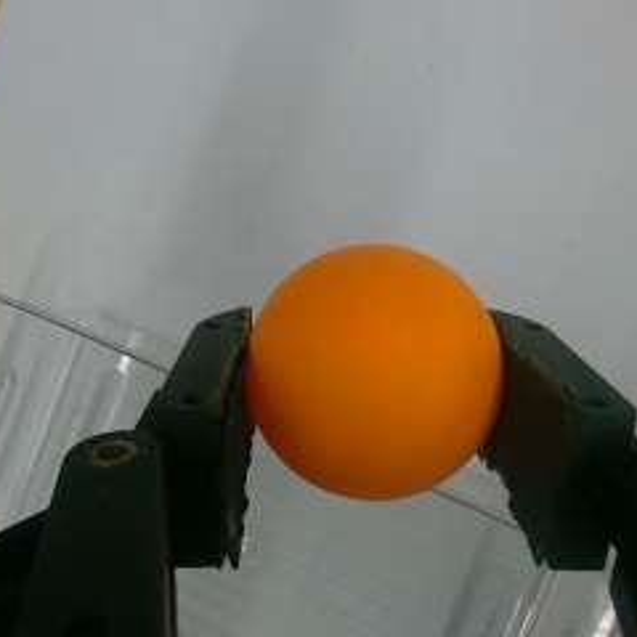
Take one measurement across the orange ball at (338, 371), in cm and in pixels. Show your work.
Real size ≈ 3.5 cm
Endpoints: (248, 371), (502, 371)
Size in pixels = 502 - 248 = 254 px
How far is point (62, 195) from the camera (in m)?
0.320
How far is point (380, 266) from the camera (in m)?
0.080
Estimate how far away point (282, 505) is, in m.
0.277
